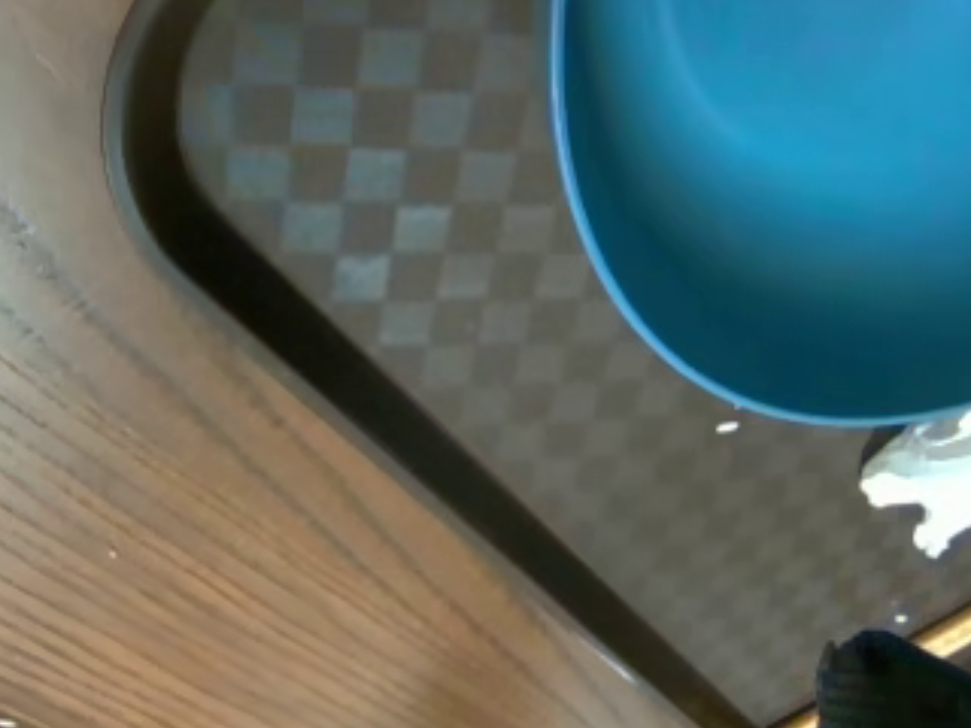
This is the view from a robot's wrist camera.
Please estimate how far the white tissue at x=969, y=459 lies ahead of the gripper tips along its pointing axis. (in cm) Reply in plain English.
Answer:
Projected onto the approach axis, the distance from the fingertips to the white tissue at x=969, y=459 comes to 17.4cm.
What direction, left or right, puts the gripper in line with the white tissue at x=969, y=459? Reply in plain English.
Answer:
The side of the gripper that the white tissue at x=969, y=459 is on is the right.
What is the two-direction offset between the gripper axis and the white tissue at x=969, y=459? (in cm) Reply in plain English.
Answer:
Aligning the claw with the white tissue at x=969, y=459 in the gripper frame takes 18.1cm to the right and 8.6cm down.
